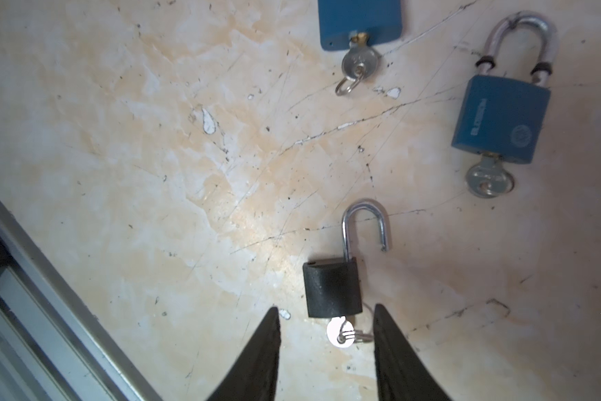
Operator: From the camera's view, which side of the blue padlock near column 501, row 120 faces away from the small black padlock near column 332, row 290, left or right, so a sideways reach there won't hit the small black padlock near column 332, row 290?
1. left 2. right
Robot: 2
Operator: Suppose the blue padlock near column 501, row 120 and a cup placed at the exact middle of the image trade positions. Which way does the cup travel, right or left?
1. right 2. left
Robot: 1
